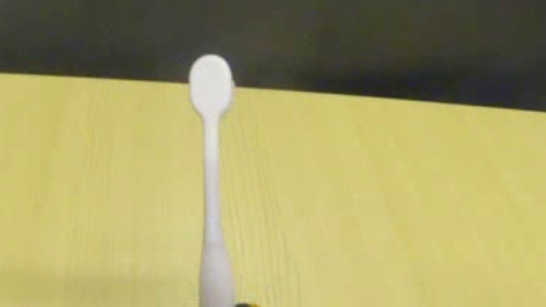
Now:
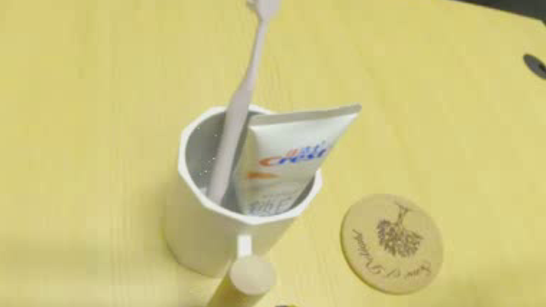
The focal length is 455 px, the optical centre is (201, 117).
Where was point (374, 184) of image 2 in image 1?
out of view
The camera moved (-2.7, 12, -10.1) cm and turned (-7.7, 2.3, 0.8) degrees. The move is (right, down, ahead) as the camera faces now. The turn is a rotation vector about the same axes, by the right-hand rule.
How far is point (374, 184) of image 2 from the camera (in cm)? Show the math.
In image 1: out of view, so can't triangulate
Estimated depth: about 34.7 cm
